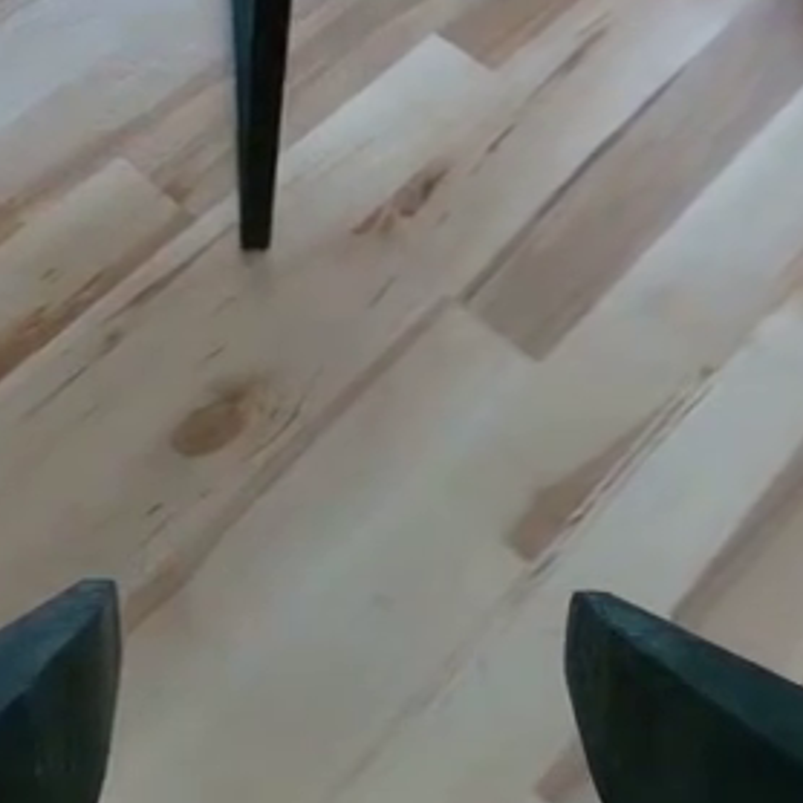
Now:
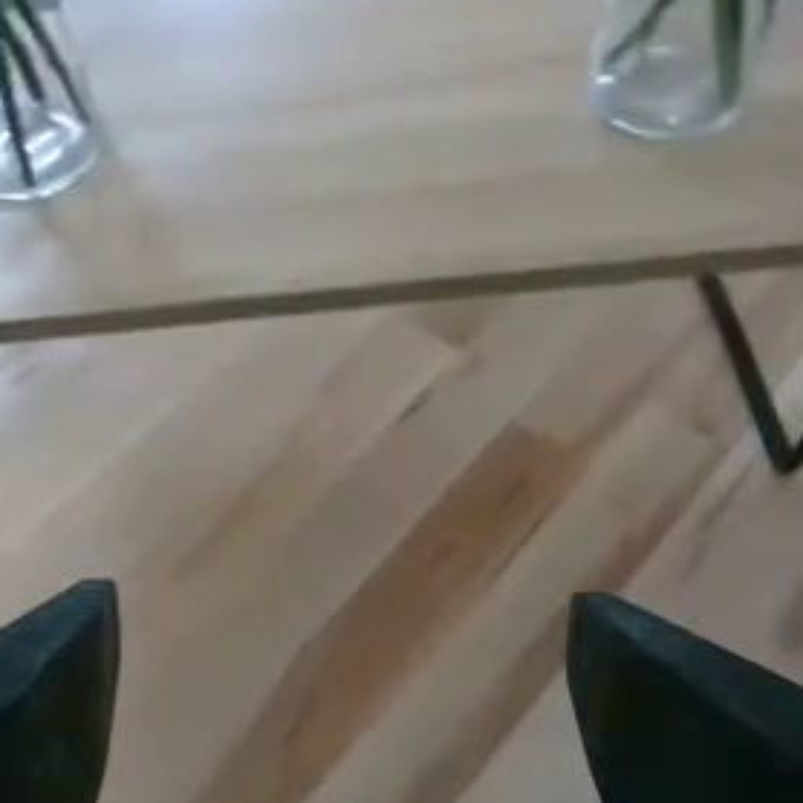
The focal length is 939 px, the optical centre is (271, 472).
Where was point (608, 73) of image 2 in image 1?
out of view
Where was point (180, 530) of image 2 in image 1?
out of view
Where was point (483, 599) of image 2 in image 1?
out of view
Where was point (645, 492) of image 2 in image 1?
[79, 261]
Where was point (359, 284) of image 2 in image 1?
out of view
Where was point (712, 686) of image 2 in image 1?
on the gripper
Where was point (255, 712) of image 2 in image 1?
out of view
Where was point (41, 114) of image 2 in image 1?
out of view
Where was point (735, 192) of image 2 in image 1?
out of view
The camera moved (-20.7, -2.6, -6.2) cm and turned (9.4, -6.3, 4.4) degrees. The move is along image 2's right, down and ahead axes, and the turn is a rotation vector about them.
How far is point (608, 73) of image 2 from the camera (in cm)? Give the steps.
Same point in image 1: out of view, so can't triangulate
Estimated depth ~ 34.0 cm
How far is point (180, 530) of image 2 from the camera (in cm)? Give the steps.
Same point in image 1: out of view, so can't triangulate
Estimated depth ~ 44.0 cm
